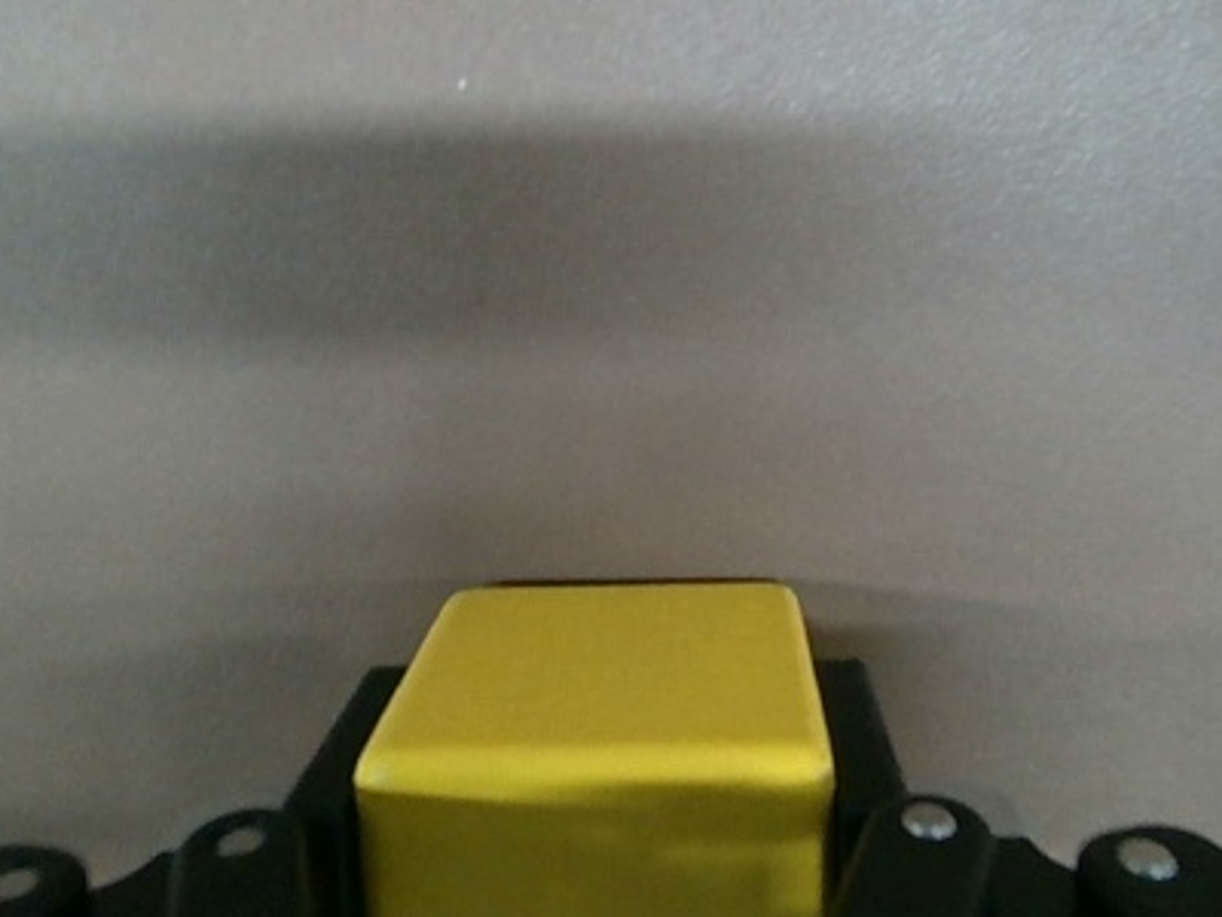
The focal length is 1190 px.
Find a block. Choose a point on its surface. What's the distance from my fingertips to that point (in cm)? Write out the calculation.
Where the fingertips would meet: at (617, 732), depth ~ 16.4 cm
Block: at (591, 802), depth ~ 12.0 cm
Forward = object depth - fingertip depth = 12.0 - 16.4 = -4.4 cm
Right of the fingertips ~ 0.0 cm
Down from the fingertips ~ -0.9 cm
Total distance = sqrt(forward**2 + right**2 + down**2) = sqrt((-4.4)**2 + 0.0**2 + (-0.9)**2) = 4.5 cm
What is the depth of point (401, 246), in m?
0.161
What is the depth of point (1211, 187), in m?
0.155
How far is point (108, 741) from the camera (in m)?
0.172
